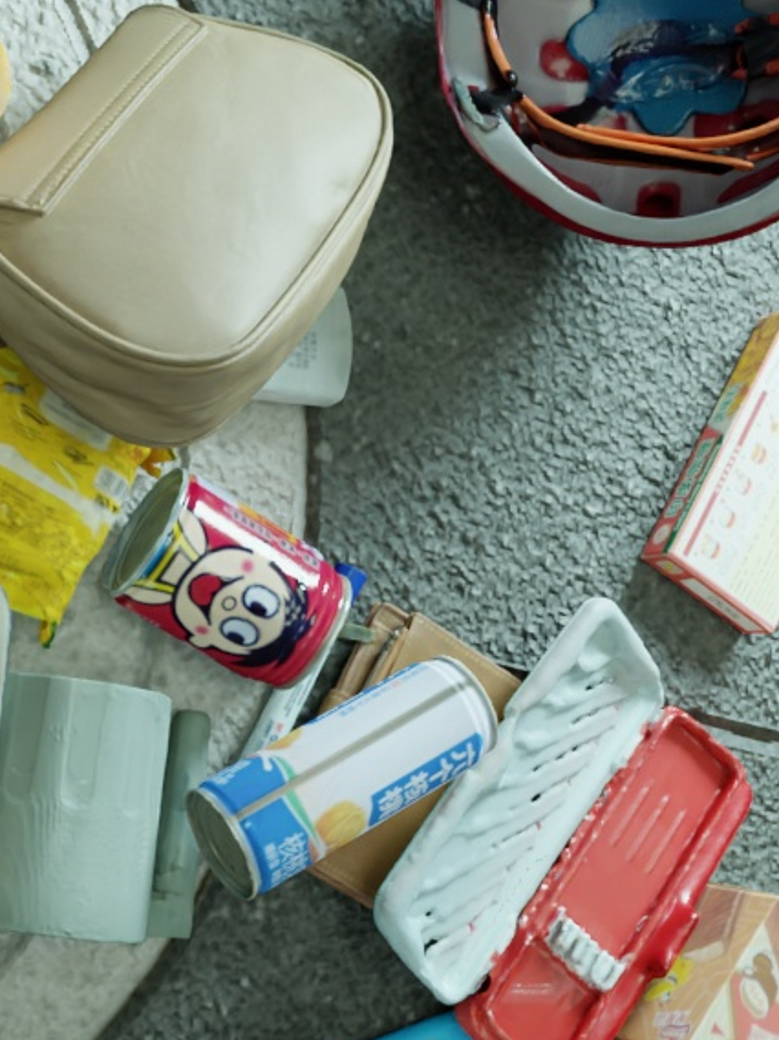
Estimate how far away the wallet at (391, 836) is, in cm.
78.5
